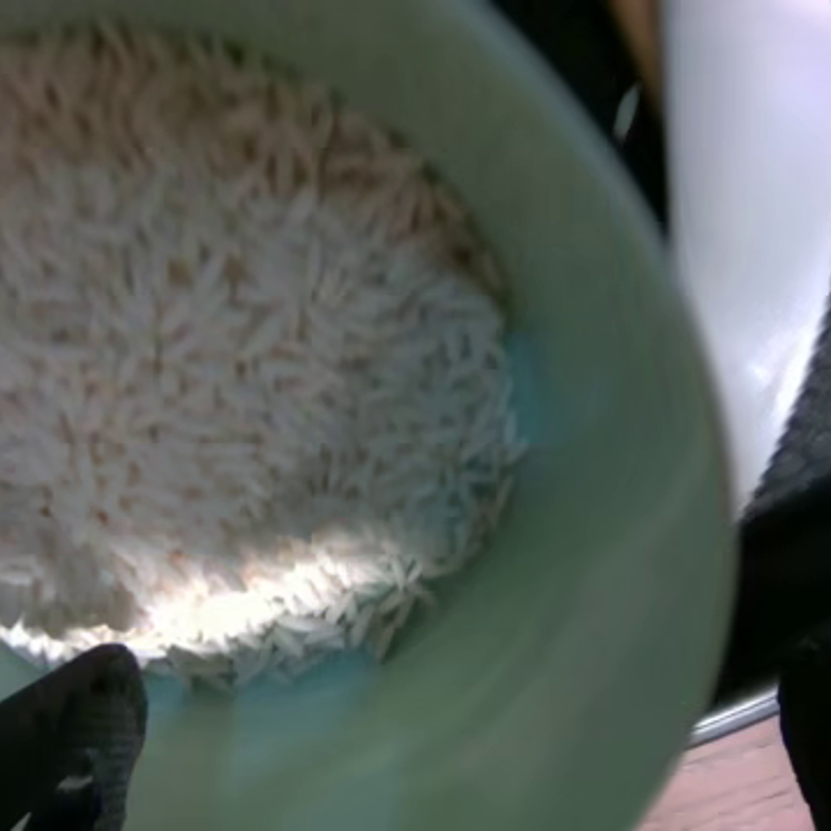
Input: How far is it from the fingertips to the pale mint bowl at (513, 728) (centimeters)?
Output: 0.9 cm.
